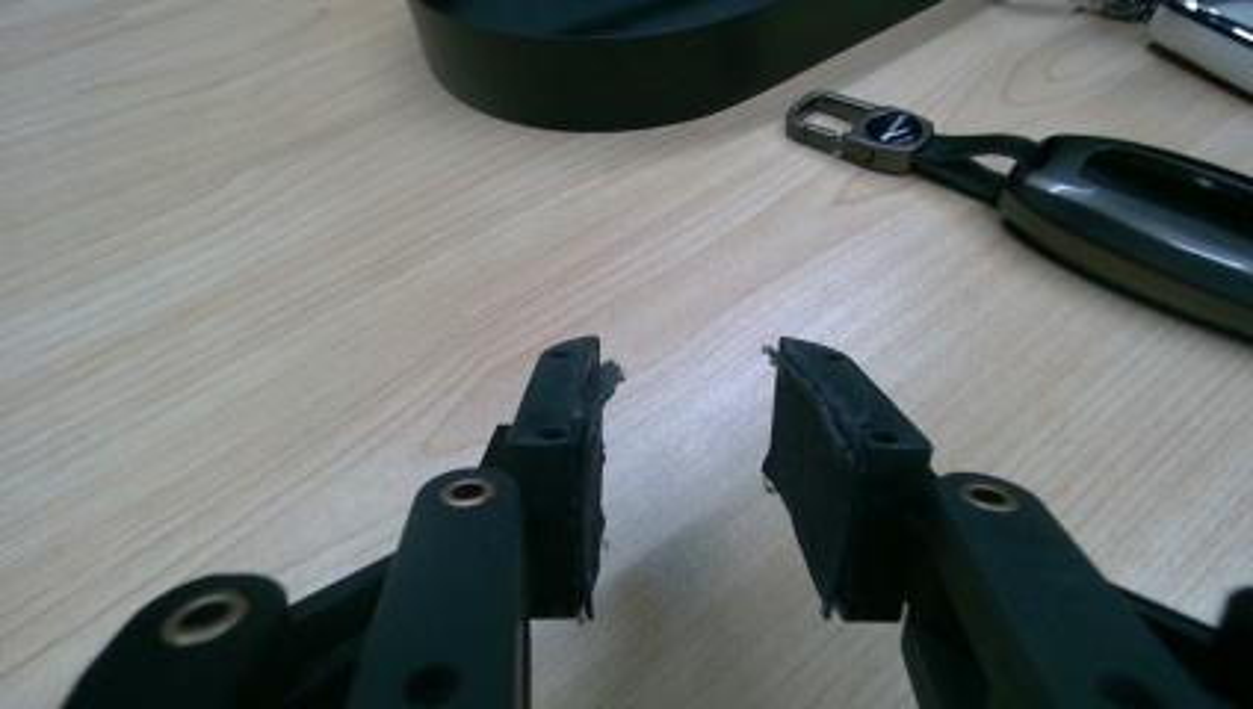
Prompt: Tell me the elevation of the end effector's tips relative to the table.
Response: The fingertips are 0.032 metres off the table.

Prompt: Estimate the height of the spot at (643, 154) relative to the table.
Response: Measured up from the table, the spot at (643, 154) is at 0.000 metres.

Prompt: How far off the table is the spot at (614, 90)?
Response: Relative to the table, the height of the spot at (614, 90) is 0.015 metres.

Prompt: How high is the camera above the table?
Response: The camera is 0.124 metres above the table.

